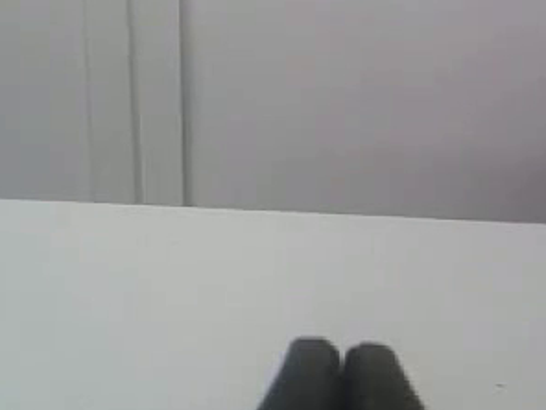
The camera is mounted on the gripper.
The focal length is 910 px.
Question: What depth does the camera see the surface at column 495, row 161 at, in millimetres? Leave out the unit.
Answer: 925

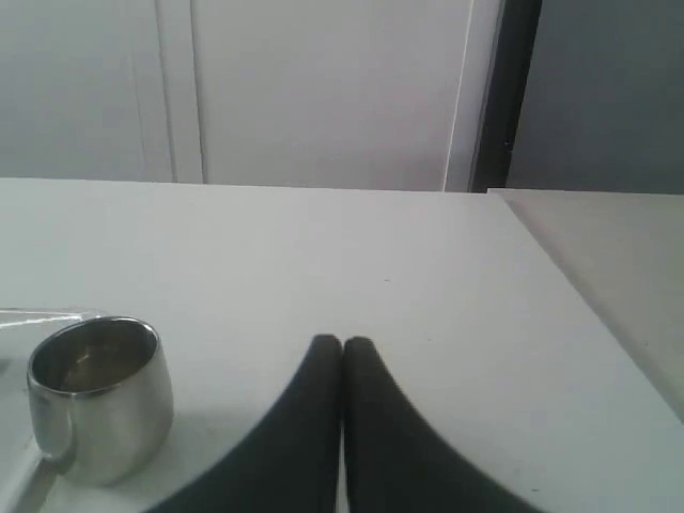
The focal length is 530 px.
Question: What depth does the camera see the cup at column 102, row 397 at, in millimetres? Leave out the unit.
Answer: 285

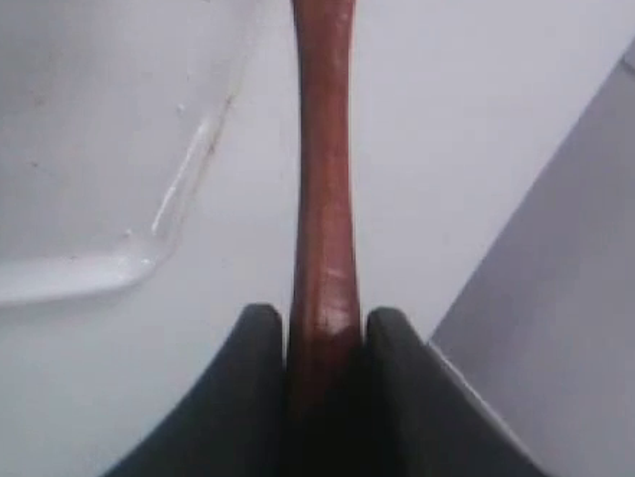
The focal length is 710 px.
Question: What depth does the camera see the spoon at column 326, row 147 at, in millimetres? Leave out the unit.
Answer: 114

